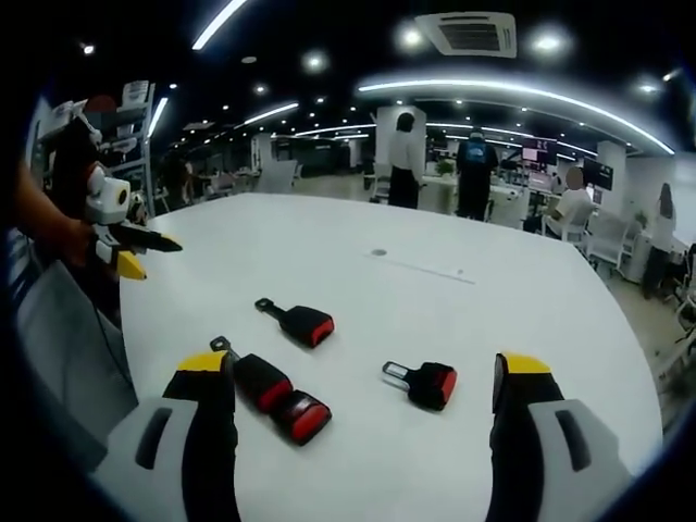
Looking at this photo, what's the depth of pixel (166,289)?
1.3 feet

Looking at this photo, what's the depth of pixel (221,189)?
14.8 feet

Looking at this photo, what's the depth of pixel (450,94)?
12.2 feet

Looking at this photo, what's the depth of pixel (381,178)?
11.9 feet

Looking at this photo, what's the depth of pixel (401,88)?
13.0 feet

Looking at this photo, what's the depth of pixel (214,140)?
16.0 feet

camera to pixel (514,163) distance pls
9.9 feet

